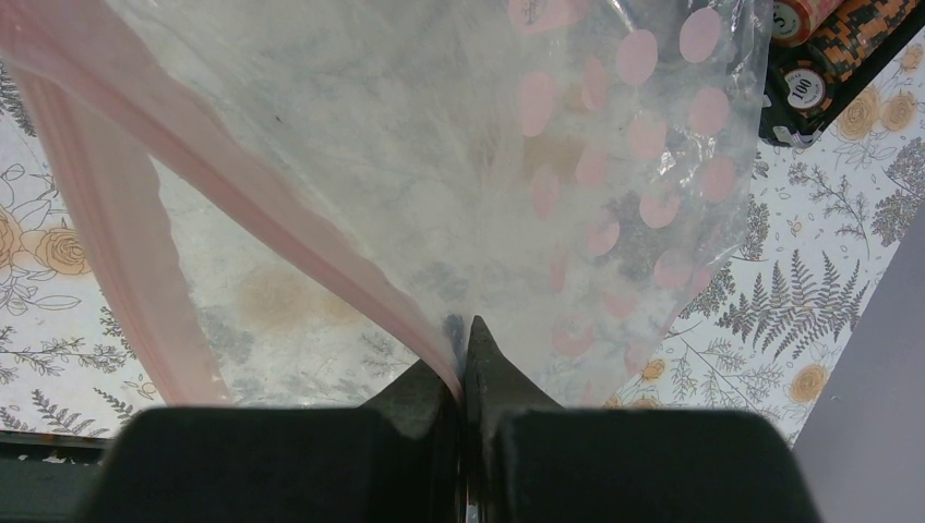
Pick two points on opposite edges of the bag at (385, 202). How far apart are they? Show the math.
Actual span ≈ 43.2 cm
Edges: (67, 202), (746, 202)
Span in pixels = 746 − 67 = 679 px
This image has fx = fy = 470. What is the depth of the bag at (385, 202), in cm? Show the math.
Distance = focal length × actual span ÷ span in pixels = 470 × 43.2 ÷ 679 = 29.9 cm
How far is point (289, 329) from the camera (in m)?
0.29
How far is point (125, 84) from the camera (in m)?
0.23
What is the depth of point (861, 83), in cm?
30.2
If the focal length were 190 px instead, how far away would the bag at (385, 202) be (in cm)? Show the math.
Distance = focal length × actual span ÷ span in pixels = 190 × 43.2 ÷ 679 = 12.1 cm
